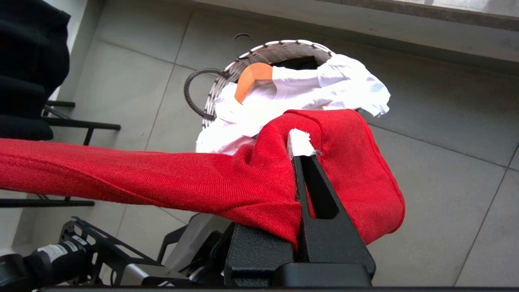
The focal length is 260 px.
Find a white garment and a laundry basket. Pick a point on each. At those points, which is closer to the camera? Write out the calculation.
White garment: pixel (339, 86), depth ≈ 52.5 cm
Laundry basket: pixel (274, 52), depth ≈ 63.5 cm
Depths: 52.5 < 63.5
Closer to the camera: white garment
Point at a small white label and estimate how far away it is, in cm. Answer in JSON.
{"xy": [76, 237], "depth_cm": 62.5}
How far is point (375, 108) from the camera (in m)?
0.497
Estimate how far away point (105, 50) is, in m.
1.371
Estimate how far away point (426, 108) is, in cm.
78.5
